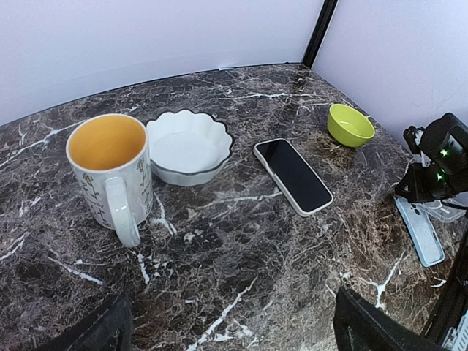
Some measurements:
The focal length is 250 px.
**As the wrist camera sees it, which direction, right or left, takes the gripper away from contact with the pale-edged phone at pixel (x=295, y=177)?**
Left

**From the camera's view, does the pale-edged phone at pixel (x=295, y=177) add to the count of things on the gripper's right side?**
Yes

